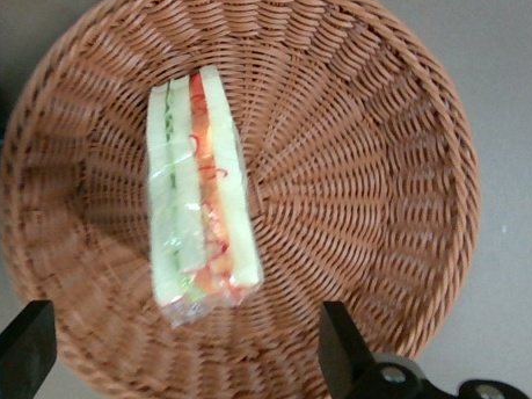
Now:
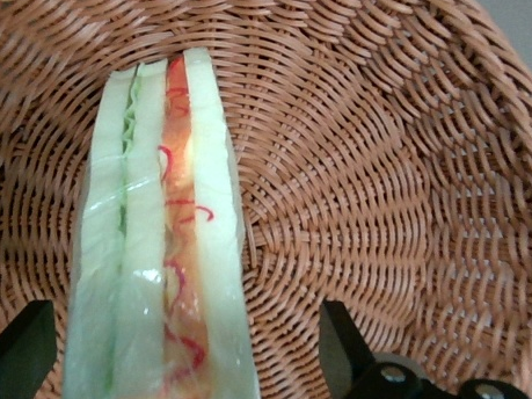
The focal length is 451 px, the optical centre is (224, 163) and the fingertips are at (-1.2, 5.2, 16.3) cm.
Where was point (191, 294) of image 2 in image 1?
[217, 217]
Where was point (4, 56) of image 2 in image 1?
[81, 85]
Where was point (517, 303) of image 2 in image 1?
[445, 220]
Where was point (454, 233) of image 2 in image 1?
[405, 178]
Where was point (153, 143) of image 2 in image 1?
[186, 133]
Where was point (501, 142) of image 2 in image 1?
[424, 110]
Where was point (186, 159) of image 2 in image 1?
[208, 141]
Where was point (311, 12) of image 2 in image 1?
[286, 30]
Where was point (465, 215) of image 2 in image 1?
[410, 163]
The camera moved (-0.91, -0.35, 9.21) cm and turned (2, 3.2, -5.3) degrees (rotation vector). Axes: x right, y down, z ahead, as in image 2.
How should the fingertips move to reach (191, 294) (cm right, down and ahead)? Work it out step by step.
In image 1: (217, 217)
Lens distortion: small
Corrected for the turn = (217, 217) rotated by (-2, -3.2, 5.3) degrees = (186, 231)
Shift in y = 231 - 294 = -63 px
Pixels from centre = 231 - 163 = 68 px
Depth = (focal length · move down - pixels from centre · move ahead) / shift = (451 · (-0.35) - 68 · 9.21) / (-63) = (-157.85 - 626.28) / (-63) = -784.13 / (-63) = 12.4 cm
Right of the camera = (x - centre x) · depth / focal length = (191 - 224) · 12.4 / 451 = -0.9 cm
Down from the camera = (y - centre y) · depth / focal length = (294 - 163) · 12.4 / 451 = 3.6 cm
From the fingertips = (right, down, depth) - fingertips = (-0.9, 3.6, 12.4) - (-1.2, 5.2, 16.3) = (0.3, -1.6, -3.9) cm
Would closing now pinch that exact spot? no
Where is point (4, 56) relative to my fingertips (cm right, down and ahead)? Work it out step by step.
In image 1: (81, 85)
Lens distortion: small
Corrected for the turn = (81, 85) rotated by (-2, -3.2, 5.3) degrees = (61, 86)
Shift in x = 61 - 4 = 57 px
Pixels from centre = 61 - 224 = -163 px
Depth = (focal length · move right - pixels from centre · move ahead) / shift = (451 · (-0.91) - (-163) · 9.21) / 57 = (-410.41 - (-1501.23)) / 57 = 1090.82 / 57 = 19.1 cm
Right of the camera = (x - centre x) · depth / focal length = (4 - 224) · 19.1 / 451 = -9.3 cm
Down from the camera = (y - centre y) · depth / focal length = (56 - 163) · 19.1 / 451 = -4.5 cm
From the fingertips = (right, down, depth) - fingertips = (-9.3, -4.5, 19.1) - (-1.2, 5.2, 16.3) = (-8.1, -9.7, 2.8) cm
Would closing now pinch that exact spot? no
